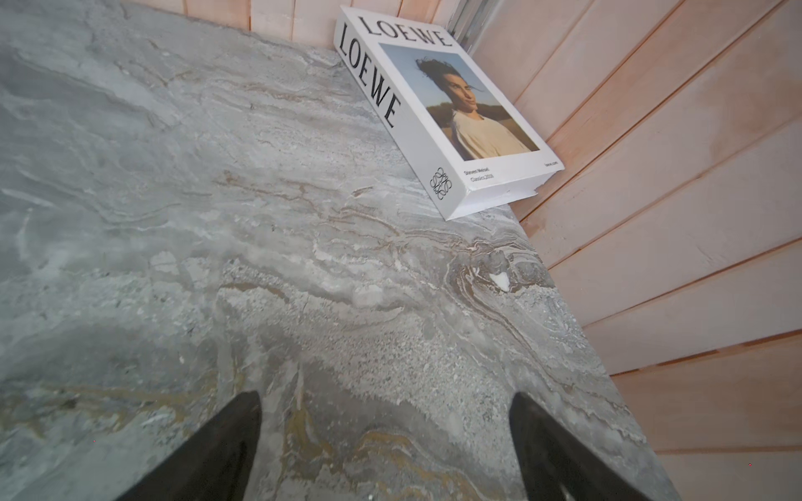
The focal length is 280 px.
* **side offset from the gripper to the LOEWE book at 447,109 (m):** right 0.062
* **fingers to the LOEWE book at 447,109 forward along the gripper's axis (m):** 0.263
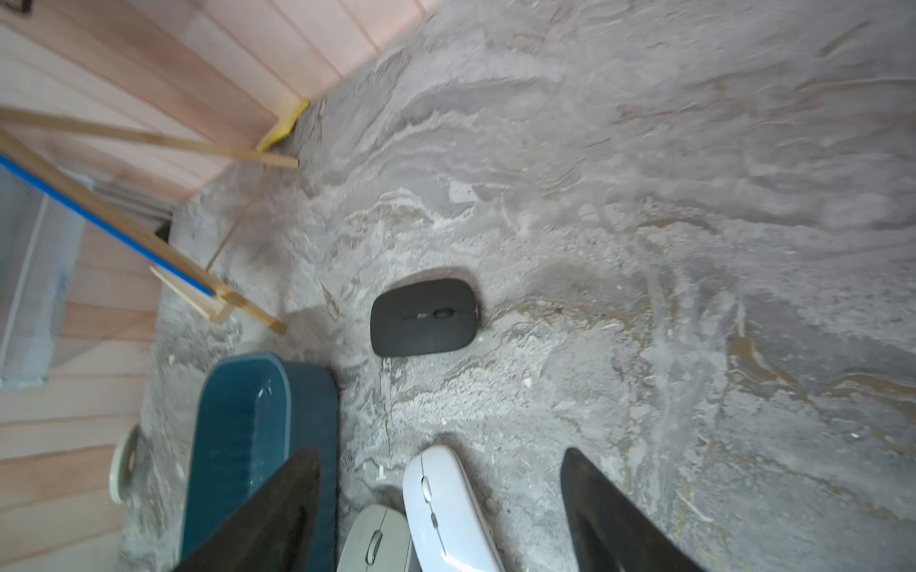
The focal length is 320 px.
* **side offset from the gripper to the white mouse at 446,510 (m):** right 0.003
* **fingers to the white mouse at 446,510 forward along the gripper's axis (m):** 0.074
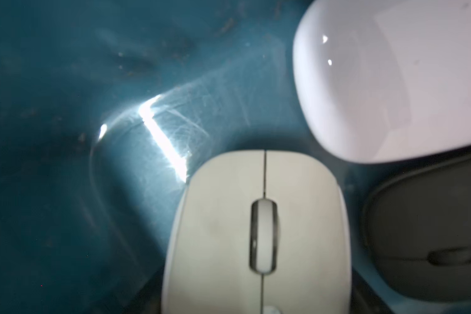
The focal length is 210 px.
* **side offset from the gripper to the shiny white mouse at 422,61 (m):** right 0.055
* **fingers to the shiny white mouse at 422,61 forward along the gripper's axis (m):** 0.012
